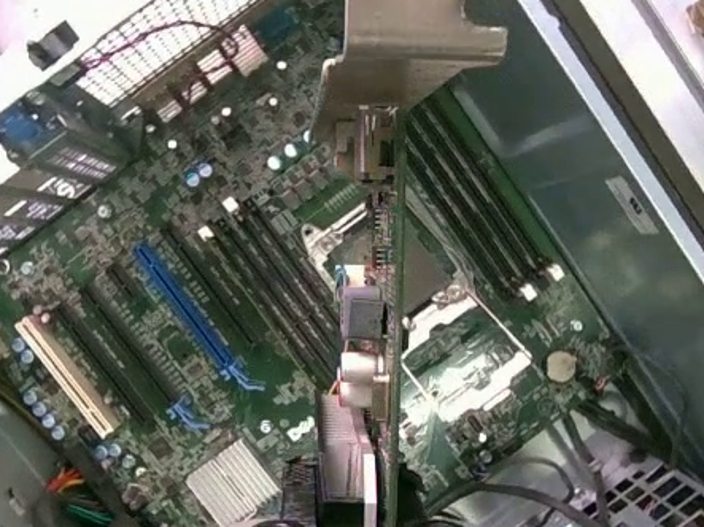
sensor-to-point at column 447, row 188 distance: 38.7 centimeters
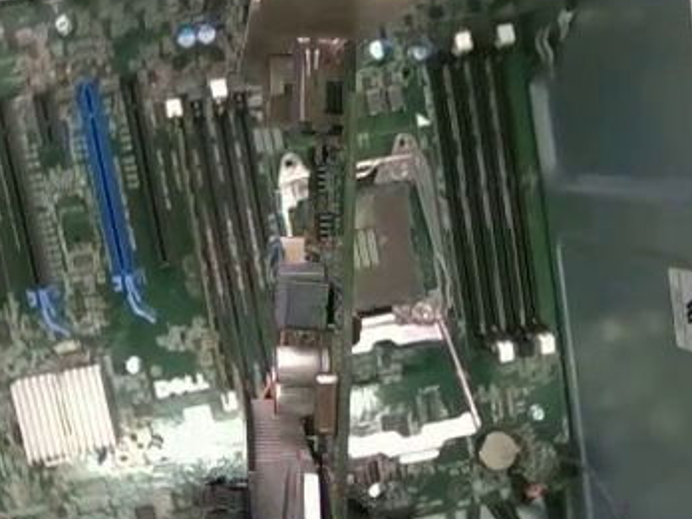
sensor-to-point at column 482, row 404 distance: 40.5 centimeters
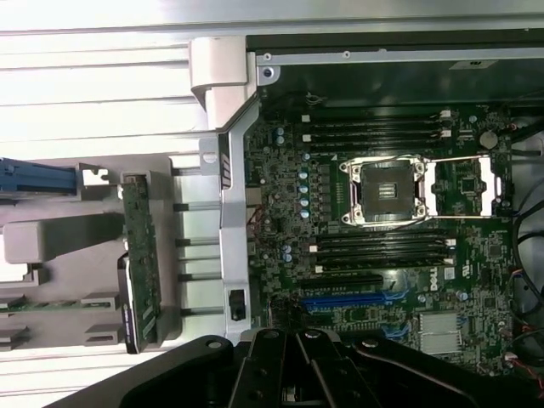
sensor-to-motherboard at pixel column 382, row 213 distance: 36.1 centimeters
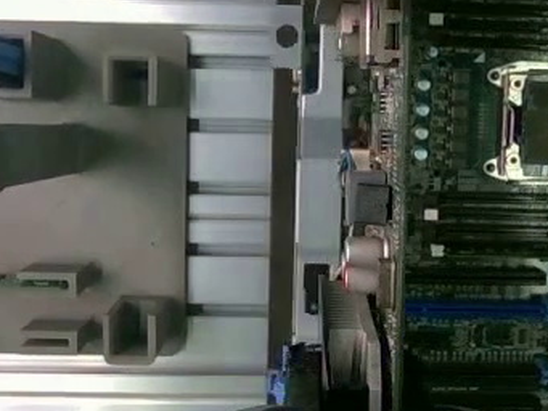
sensor-to-gpu at pixel column 357, row 381 distance: 12.9 centimeters
